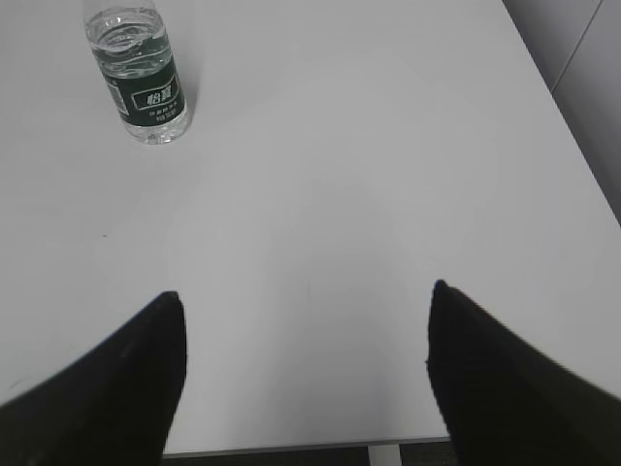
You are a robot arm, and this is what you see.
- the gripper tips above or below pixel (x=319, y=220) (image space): below
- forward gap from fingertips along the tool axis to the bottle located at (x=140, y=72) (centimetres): 29.6
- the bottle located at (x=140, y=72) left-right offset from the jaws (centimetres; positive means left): 12.7
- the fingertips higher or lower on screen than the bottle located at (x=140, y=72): lower
